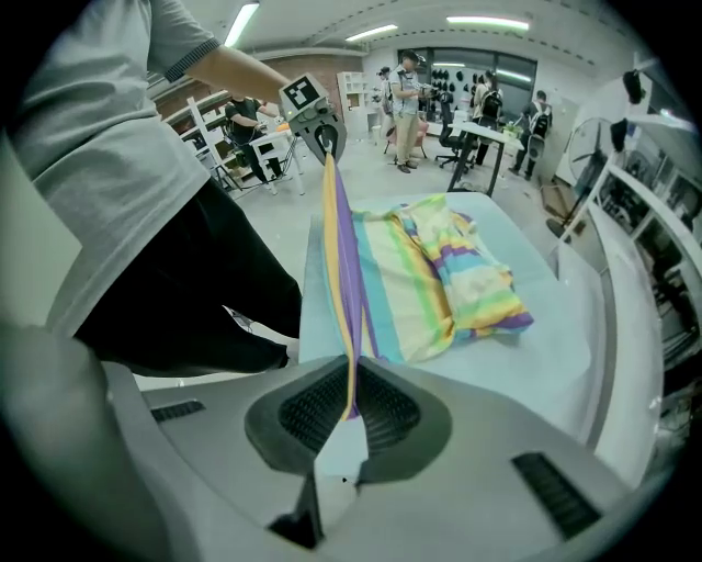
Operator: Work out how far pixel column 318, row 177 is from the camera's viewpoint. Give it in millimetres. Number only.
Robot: 2237
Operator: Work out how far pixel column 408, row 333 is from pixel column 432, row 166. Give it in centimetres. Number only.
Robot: 285.8
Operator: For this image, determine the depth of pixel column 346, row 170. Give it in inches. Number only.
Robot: 90.7
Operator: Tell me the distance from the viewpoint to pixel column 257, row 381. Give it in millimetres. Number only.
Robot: 61
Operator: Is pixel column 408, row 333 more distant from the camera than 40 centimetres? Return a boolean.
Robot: false
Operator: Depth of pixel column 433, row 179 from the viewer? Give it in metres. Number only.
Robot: 1.888
